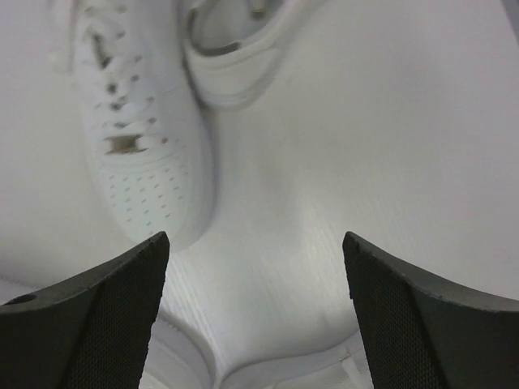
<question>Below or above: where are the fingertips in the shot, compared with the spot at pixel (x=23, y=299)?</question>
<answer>above</answer>
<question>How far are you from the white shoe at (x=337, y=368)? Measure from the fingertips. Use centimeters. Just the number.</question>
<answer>15.6</answer>
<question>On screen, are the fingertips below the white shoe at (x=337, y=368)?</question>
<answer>no</answer>
